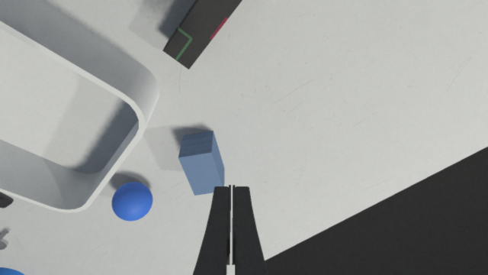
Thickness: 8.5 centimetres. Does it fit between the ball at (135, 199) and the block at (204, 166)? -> No.
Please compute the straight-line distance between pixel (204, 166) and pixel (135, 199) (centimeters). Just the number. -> 9.1
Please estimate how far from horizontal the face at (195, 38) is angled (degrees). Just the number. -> 0
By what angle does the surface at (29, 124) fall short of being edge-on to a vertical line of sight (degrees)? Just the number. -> 90
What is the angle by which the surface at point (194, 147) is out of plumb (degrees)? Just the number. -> 0
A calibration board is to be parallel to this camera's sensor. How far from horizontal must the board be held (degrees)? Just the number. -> 38
